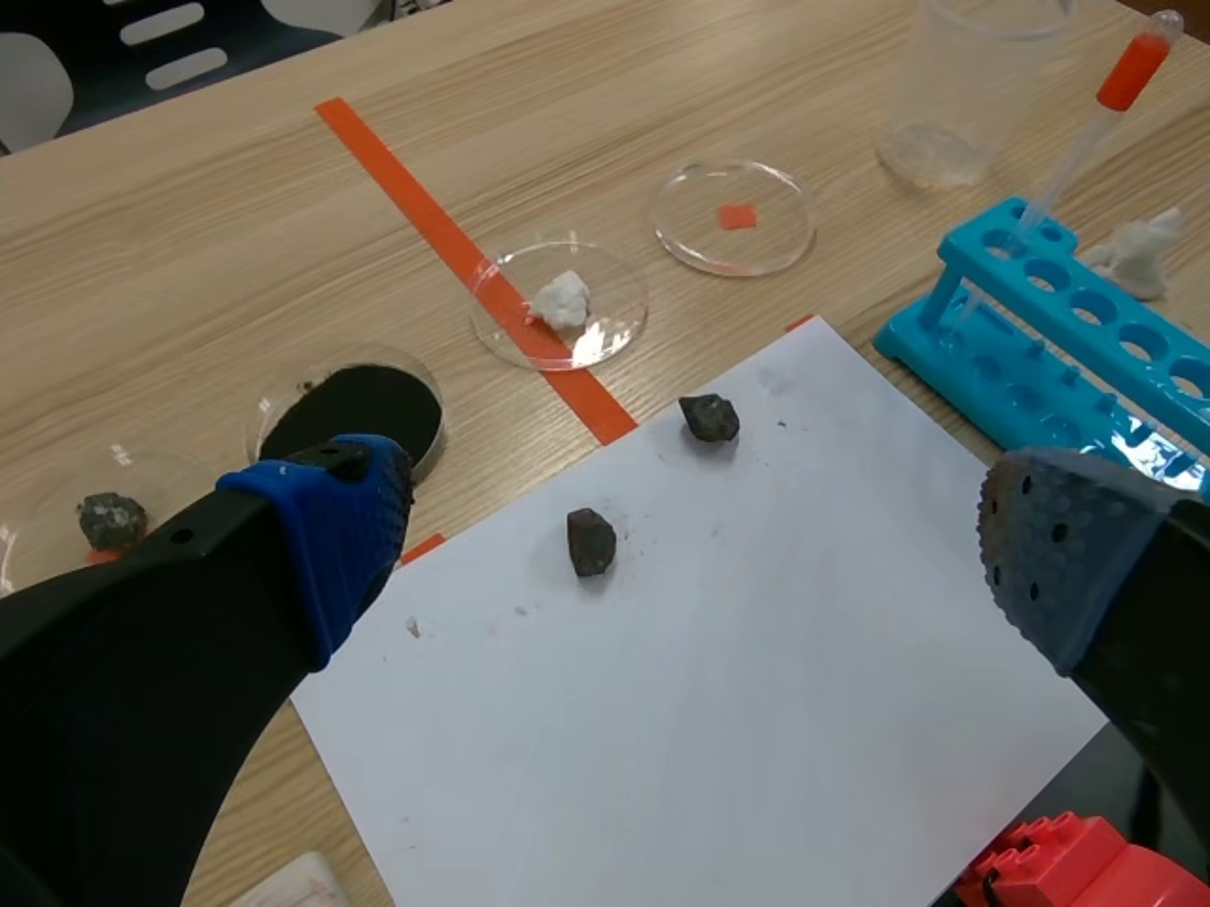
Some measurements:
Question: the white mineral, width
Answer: 2.7 centimetres

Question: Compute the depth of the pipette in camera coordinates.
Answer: 26.4 centimetres

